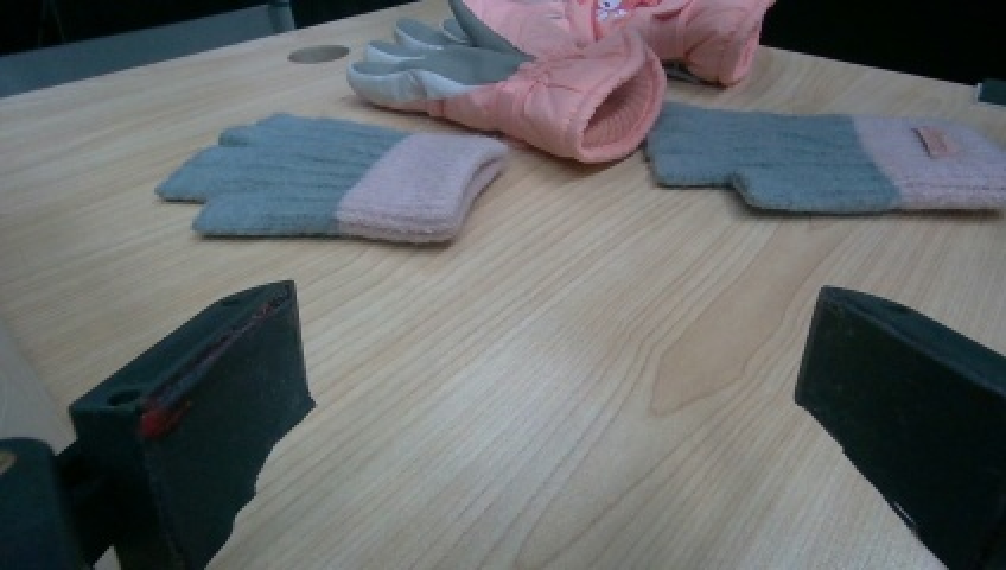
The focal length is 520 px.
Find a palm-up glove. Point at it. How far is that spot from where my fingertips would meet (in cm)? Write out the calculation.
Where the fingertips would meet: pixel (546, 319), depth: about 11.4 cm
Palm-up glove: pixel (575, 100), depth: about 24.3 cm
Ahead = object depth - fingertip depth = 24.3 - 11.4 = 12.9 cm
Right of the fingertips: about 2.4 cm
Down from the fingertips: about -9.5 cm
Straight-line distance = sqrt(ahead^2 + right^2 + down^2) = sqrt(12.9^2 + 2.4^2 + (-9.5)^2) = 16.2 cm
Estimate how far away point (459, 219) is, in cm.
21.4
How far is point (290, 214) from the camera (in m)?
0.220
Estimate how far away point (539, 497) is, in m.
0.132
